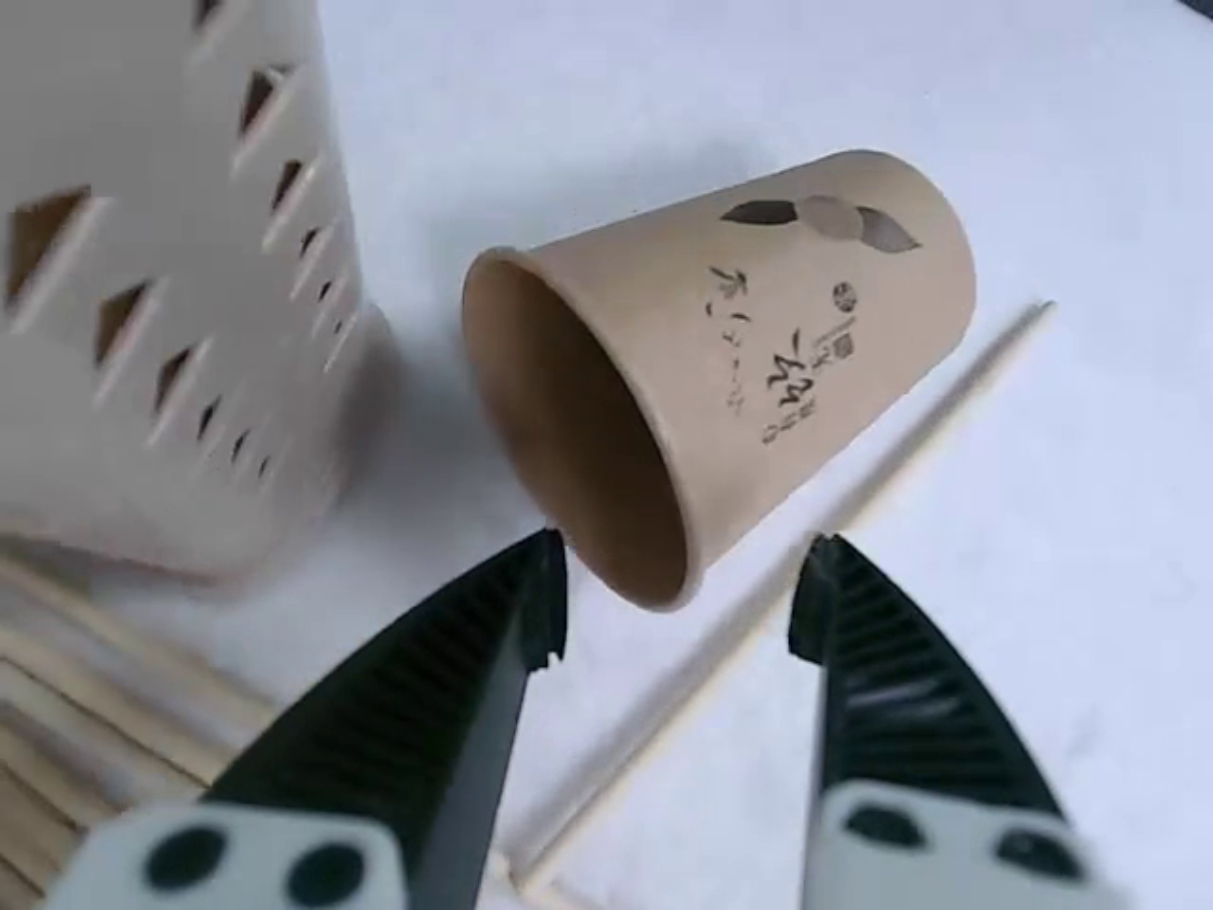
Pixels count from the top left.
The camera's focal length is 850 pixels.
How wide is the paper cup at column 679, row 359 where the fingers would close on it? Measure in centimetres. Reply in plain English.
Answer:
The span of the paper cup at column 679, row 359 from edge to edge is 5.7 centimeters.
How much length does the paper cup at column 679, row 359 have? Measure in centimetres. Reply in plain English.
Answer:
Measured end to end, the paper cup at column 679, row 359 is approximately 9.9 centimeters.
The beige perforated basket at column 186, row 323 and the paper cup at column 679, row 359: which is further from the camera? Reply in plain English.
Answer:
Comparing the beige perforated basket at column 186, row 323 with the paper cup at column 679, row 359, the object at greater depth is the paper cup.
